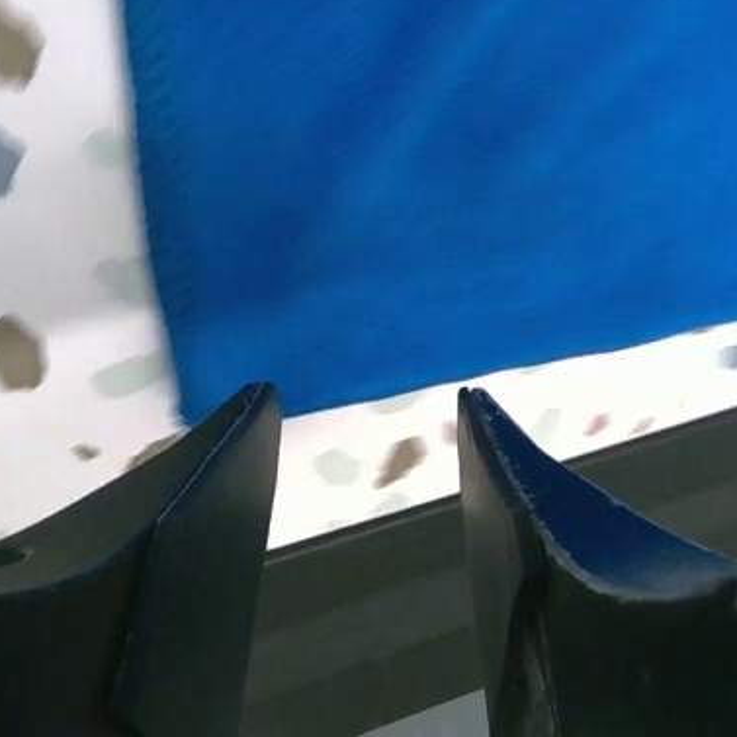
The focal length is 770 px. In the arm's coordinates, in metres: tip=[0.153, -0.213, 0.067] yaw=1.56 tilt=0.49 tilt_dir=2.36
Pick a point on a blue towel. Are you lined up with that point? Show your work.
Blue towel: pixel (515, 81)
Spot straight below the gripper: (303, 284)
Error right in the picture ≈ 0.053 m
Error up in the picture ≈ 0.047 m
Picture right, in the arm's axes = (cos(yaw), sin(yaw)) = (cos(1.56), sin(1.56)) = (0.011, 1.000)
Picture up, in the arm's axes = (-sin(yaw), cos(yaw)) = (-1.000, 0.011)
Move = error right × picture right + error up × picture up = 0.053 × (0.011, 1.000) + 0.047 × (-1.000, 0.011) = (-0.046, 0.054) m
Goal = tip + move = (0.153, -0.213) + (-0.046, 0.054) = (0.107, -0.159) m
Distance to move = √((-0.046)² + 0.054²) = 0.071 m
Lined up (within 0.02 m)? 0.071 ≥ 0.02, so no
